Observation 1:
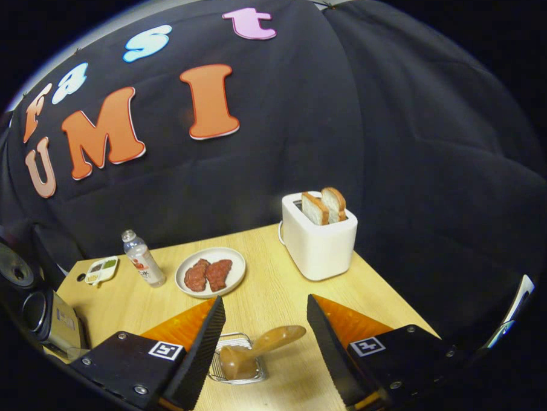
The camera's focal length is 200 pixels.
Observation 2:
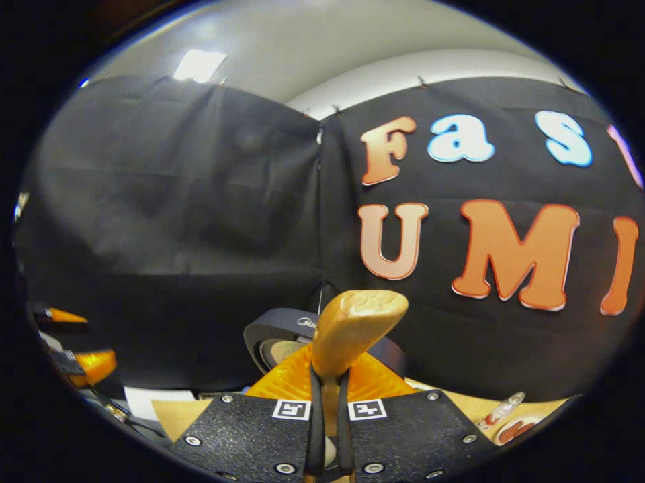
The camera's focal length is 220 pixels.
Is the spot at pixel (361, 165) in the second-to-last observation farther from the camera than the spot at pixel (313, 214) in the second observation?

No

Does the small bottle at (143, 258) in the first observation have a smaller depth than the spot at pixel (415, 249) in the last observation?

Yes

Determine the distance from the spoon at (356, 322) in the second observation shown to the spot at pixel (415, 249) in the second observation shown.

Approximately 0.618 m

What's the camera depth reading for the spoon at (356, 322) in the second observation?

Approximately 0.077 m

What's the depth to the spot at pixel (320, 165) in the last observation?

Approximately 0.981 m

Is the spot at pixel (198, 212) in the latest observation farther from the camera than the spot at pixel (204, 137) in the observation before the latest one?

Yes

